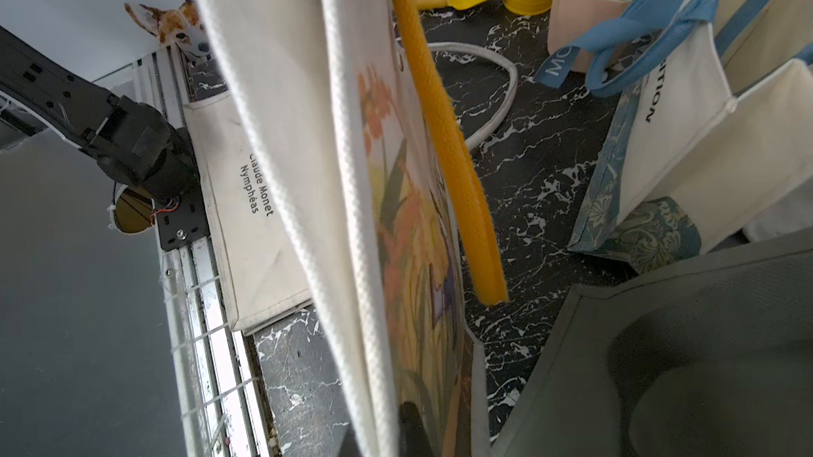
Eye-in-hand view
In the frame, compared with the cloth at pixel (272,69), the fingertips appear lower.
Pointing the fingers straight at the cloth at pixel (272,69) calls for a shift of 1.0 in to the left and 3.3 in up.
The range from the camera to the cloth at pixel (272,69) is 2.4 in.
